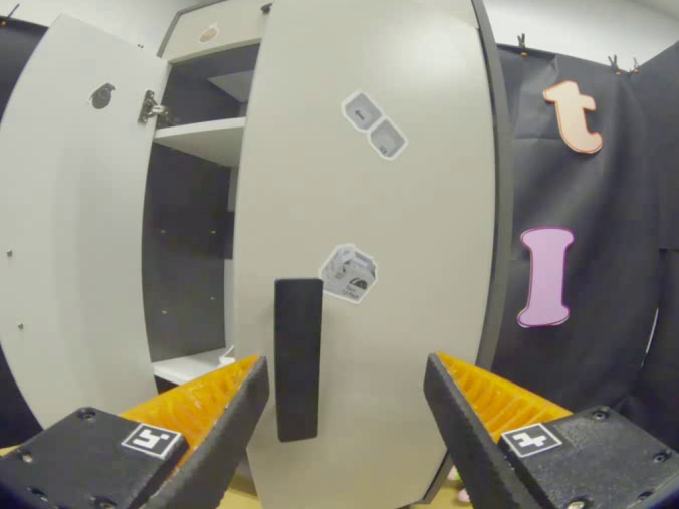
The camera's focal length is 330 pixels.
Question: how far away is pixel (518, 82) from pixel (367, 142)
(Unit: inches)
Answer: Estimated: 34.2in.

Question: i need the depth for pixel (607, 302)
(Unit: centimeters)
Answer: 69.7cm, roughly.

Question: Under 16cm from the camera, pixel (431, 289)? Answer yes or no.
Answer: no

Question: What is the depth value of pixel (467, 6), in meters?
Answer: Somewhere near 0.292m.

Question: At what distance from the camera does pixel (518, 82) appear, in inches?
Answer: About 29.7in.

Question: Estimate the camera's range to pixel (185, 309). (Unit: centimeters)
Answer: Close to 56.6cm.

